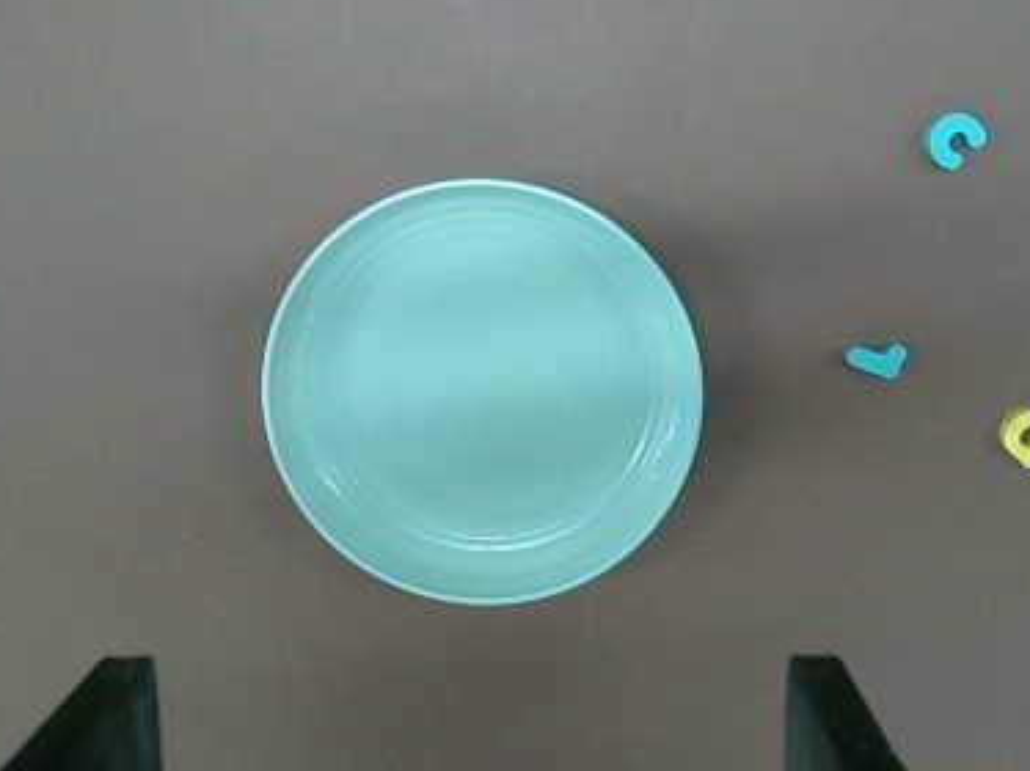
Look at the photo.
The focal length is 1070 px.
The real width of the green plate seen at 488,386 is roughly 19.6 centimeters.
